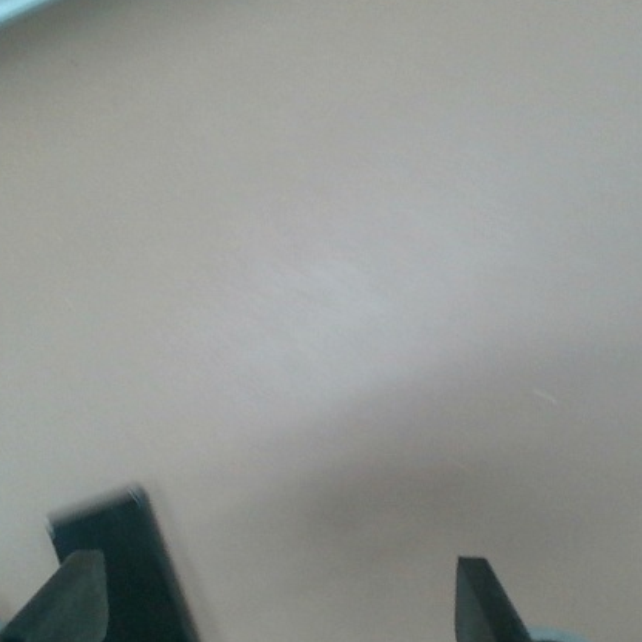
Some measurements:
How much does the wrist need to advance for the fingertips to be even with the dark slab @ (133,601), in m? 0.236 meters or so.
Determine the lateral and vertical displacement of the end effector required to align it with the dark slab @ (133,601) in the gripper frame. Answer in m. The alignment correction needed for the dark slab @ (133,601) in the end effector's frame is 0.121 meters left and 0.141 meters down.
